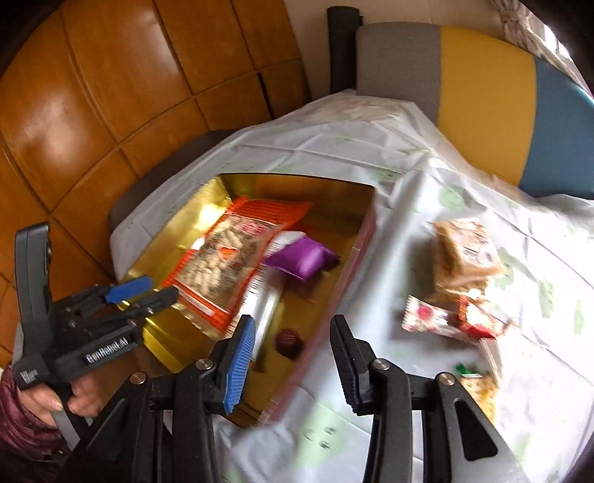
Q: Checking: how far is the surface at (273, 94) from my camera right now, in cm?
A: 101.5 cm
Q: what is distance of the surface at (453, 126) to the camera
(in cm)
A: 56.9 cm
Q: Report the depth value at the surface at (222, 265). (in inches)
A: 11.1 in
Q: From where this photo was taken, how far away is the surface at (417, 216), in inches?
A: 9.9 in
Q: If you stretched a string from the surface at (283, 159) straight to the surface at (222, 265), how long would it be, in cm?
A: 27.5 cm
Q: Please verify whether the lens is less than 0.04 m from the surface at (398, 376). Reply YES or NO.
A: NO
